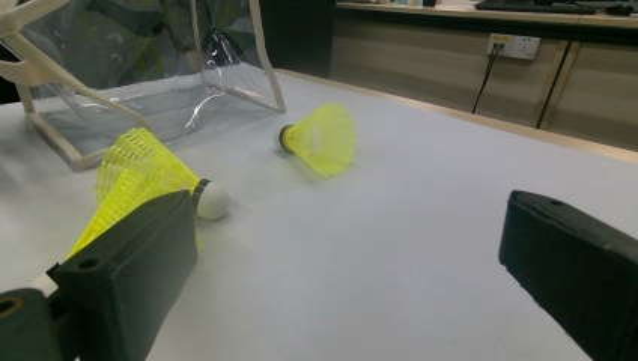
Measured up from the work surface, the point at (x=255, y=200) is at 0 mm.
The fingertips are 85 mm off the work surface.
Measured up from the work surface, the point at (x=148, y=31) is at 110 mm.
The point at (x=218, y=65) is 66 mm above the work surface.
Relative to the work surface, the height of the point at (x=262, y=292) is 0 mm.
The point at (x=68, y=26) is 120 mm above the work surface.
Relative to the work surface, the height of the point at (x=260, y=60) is 70 mm.
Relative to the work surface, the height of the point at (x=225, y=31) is 104 mm.
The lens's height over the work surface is 147 mm.
